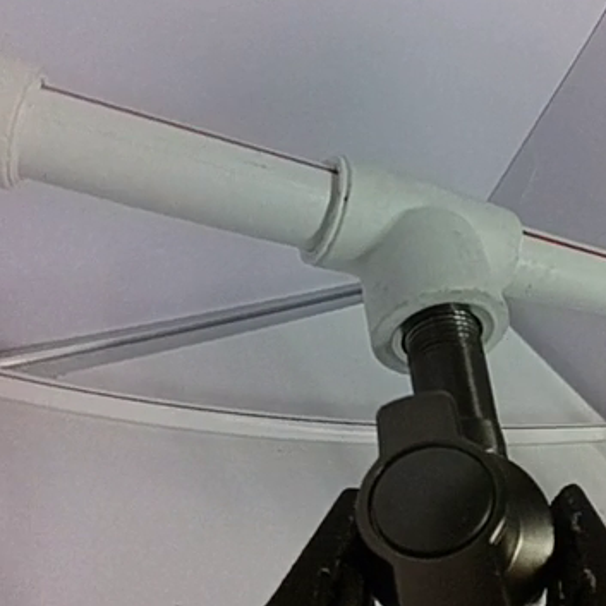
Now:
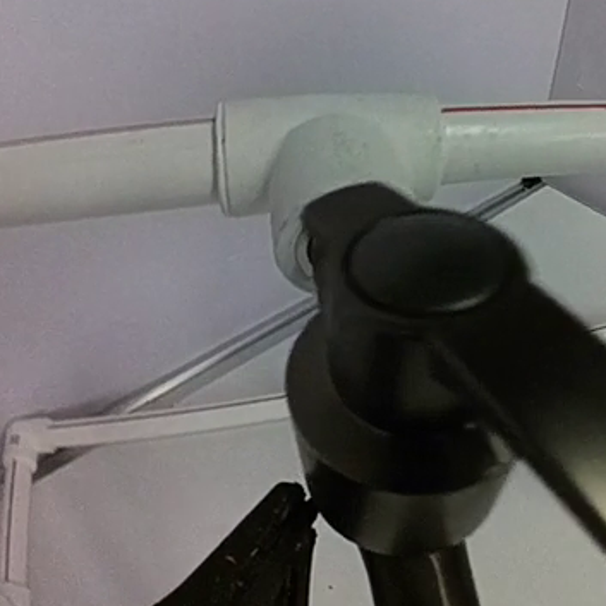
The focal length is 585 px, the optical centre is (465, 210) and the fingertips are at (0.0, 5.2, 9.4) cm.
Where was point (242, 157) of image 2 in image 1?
[358, 219]
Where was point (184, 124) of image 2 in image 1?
[305, 164]
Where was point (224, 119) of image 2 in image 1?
[349, 178]
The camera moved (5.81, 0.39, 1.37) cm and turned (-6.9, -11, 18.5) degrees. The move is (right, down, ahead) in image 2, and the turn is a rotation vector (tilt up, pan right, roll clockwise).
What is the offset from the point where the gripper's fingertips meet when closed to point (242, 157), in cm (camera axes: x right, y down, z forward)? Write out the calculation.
In image 1: (358, 219)
Lens distortion: large, but it mostly cancels out here
Without the rotation = (358, 219) rotated by (6.9, 11, -18.5) degrees = (467, 165)
Disparity in x = 467 − 242 = 225 px
Pixels from centre = 467 − 465 = 2 px
Depth = (focal length × move right − pixels from centre × move ahead) ÷ disparity = (585 × 5.81 − 2 × 1.37) ÷ 225 = (3398.85 − 2.74) ÷ 225 = 3396.11 ÷ 225 = 15.1 cm
Right of the camera ≈ -6.1 cm
Down from the camera ≈ -1.5 cm
Offset = (right, down, depth) − fingertips = (-6.1, -1.5, 15.1) − (0.0, 5.2, 9.4) = (-6.1, -6.7, 5.7) cm
Would the fingertips close on that exact spot? no
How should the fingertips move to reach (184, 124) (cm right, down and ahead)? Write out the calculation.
In image 1: (305, 164)
Lens distortion: too large to triangulate
Depth by eye ≈ 14.8 cm
Right of the camera ≈ -7.8 cm
Down from the camera ≈ -2.4 cm
Offset = (right, down, depth) − fingertips = (-7.8, -2.4, 14.8) − (0.0, 5.2, 9.4) = (-7.8, -7.6, 5.4) cm
Would the fingertips close on that exact spot? no
